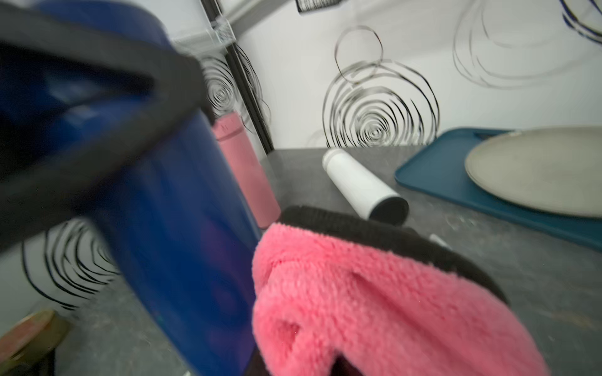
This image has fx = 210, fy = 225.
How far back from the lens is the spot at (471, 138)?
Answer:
42.9 cm
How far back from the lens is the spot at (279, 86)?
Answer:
71.9 cm
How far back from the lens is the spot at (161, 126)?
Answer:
6.9 cm
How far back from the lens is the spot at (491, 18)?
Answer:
36.1 cm
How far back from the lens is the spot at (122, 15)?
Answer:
7.3 cm
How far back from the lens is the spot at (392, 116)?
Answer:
54.3 cm
